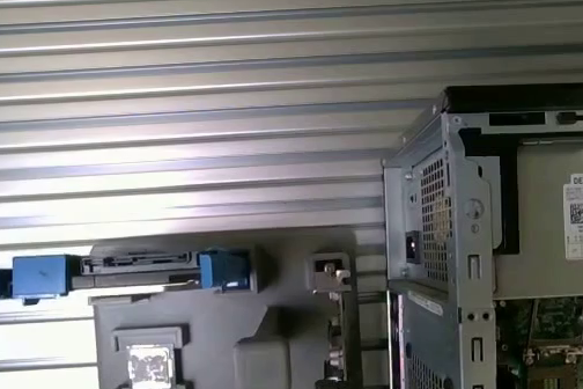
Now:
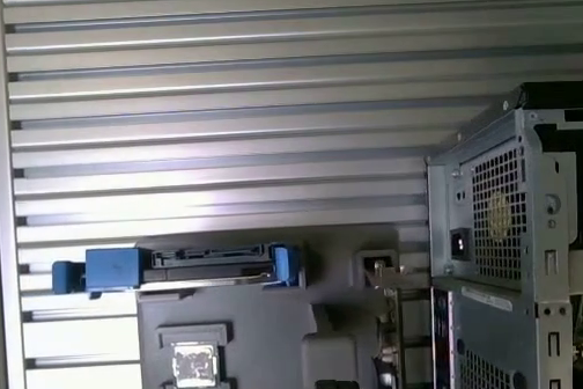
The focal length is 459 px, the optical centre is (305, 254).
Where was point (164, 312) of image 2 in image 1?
[120, 314]
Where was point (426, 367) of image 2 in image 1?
[383, 370]
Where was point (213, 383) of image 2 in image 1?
[169, 386]
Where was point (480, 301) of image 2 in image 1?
[420, 305]
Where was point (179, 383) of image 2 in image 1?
[135, 386]
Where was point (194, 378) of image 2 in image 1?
[150, 380]
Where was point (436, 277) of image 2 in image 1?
[393, 280]
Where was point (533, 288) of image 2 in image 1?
[457, 293]
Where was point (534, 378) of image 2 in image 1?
[459, 383]
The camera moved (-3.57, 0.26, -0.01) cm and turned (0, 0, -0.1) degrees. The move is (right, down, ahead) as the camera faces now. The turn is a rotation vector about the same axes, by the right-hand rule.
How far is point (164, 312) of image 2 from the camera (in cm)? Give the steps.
Same point in image 1: (120, 314)
Lens distortion: small
With the camera's turn undone = (120, 314) rotated by (0, 0, 0.1) degrees = (120, 314)
Parallax in x = 120 − 164 = -44 px
Pixels from centre = 120 − 305 = -185 px
Depth = (focal length × move right − pixels from centre × move ahead) ÷ parallax = (459 × (-3.57) − (-185) × (-0.01)) ÷ (-44) = (-1638.63 − 1.85) ÷ (-44) = -1640.48 ÷ (-44) = 37.3 cm
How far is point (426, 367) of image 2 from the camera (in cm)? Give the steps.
Same point in image 1: (383, 370)
Lens distortion: small
With the camera's turn undone = (383, 370) rotated by (0, 0, 0.1) degrees = (383, 370)
Parallax in x = 383 − 426 = -43 px
Pixels from centre = 383 − 305 = 78 px
Depth = (focal length × move right − pixels from centre × move ahead) ÷ parallax = (459 × (-3.57) − 78 × (-0.01)) ÷ (-43) = (-1638.63 − (-0.78)) ÷ (-43) = -1637.85 ÷ (-43) = 38.1 cm
